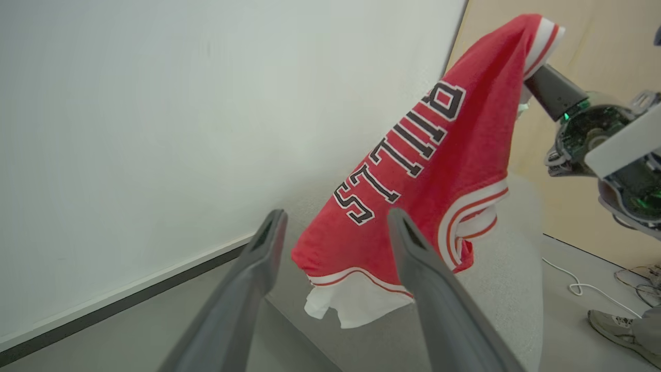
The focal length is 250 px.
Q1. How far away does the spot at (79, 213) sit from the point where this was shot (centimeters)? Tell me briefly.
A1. Roughly 45.7 cm from the viewpoint.

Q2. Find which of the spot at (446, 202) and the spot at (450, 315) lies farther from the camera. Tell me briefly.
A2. My answer is the spot at (446, 202).

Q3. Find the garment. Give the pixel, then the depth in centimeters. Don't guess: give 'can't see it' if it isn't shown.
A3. (412, 170), 20.8 cm

